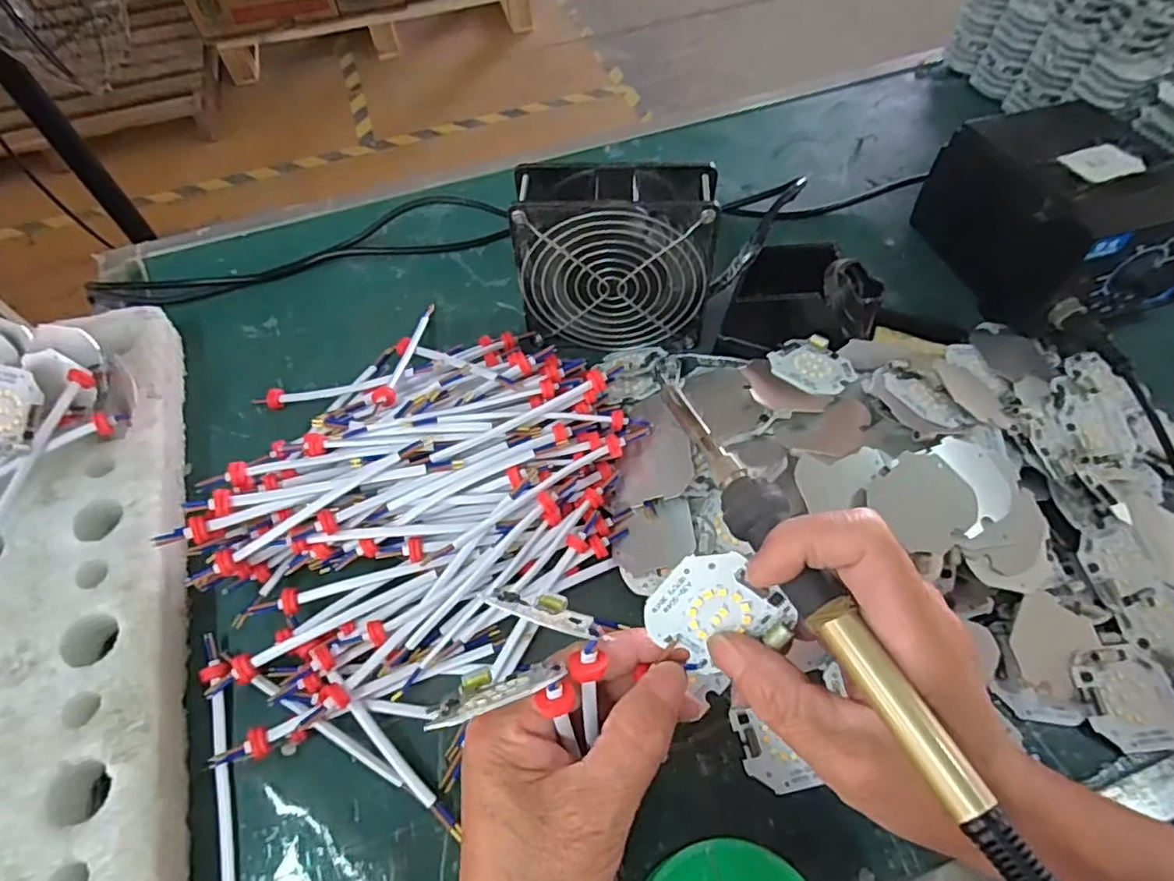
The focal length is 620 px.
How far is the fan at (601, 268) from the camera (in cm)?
39.6
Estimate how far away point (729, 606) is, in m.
0.220
